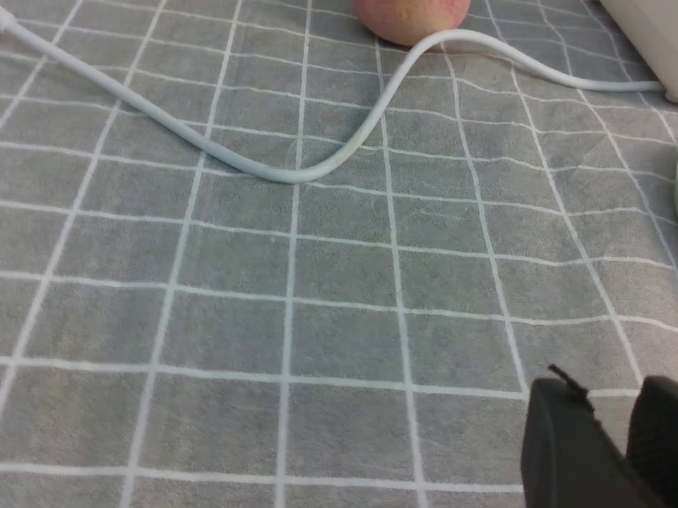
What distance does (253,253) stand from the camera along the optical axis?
0.273 metres

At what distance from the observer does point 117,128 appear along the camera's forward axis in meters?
0.315

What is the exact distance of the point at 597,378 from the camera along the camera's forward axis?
25.5cm

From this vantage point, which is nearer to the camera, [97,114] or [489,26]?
[97,114]

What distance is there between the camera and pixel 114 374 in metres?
0.224

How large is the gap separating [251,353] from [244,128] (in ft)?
0.453

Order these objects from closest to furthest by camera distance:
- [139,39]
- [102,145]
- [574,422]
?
[574,422], [102,145], [139,39]

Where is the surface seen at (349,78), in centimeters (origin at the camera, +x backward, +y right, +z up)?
(-38.0, 0.7, 10.4)

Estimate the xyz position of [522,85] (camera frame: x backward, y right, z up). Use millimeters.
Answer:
(-407, 118, 108)

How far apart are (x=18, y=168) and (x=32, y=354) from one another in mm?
101

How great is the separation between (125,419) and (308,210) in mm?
125

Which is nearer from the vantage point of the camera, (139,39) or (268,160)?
(268,160)

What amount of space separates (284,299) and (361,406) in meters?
0.055

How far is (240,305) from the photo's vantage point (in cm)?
25.2

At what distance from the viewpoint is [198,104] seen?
33.8cm

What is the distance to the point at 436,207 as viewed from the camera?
31.2 cm

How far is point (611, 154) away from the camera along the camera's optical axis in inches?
14.53

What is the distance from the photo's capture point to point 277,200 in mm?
298

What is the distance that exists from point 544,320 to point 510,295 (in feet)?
0.059

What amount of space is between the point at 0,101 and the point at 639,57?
418mm

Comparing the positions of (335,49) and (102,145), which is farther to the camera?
(335,49)

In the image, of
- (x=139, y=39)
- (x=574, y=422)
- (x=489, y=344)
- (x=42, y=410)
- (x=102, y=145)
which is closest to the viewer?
(x=574, y=422)

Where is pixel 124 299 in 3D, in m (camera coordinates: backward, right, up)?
(-0.246, -0.082, -0.017)
